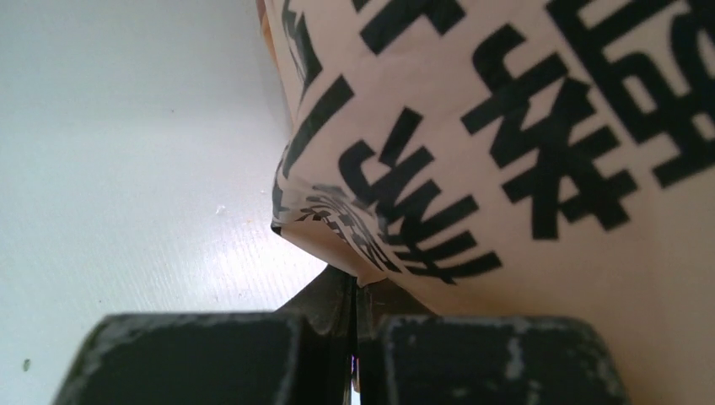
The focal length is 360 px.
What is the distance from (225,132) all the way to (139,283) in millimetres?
98

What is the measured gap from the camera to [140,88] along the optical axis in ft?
0.532

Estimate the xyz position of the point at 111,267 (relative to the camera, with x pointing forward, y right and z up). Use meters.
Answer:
(0.191, -0.132, -0.033)

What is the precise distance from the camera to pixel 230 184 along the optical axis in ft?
0.626

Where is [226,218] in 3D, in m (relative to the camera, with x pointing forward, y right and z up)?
(0.197, -0.073, -0.008)

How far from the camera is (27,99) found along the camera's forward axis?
153 millimetres

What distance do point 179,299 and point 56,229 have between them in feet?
0.229

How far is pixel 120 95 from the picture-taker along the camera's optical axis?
161mm

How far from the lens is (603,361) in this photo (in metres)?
0.031

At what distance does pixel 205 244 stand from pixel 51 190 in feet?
0.240

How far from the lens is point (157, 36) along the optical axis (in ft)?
0.513

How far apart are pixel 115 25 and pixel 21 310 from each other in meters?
0.154

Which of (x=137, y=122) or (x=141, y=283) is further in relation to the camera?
(x=141, y=283)

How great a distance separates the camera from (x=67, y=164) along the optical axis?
16.6 centimetres

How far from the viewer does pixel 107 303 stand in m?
0.198

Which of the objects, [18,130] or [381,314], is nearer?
[381,314]

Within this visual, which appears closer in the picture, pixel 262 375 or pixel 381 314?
pixel 262 375
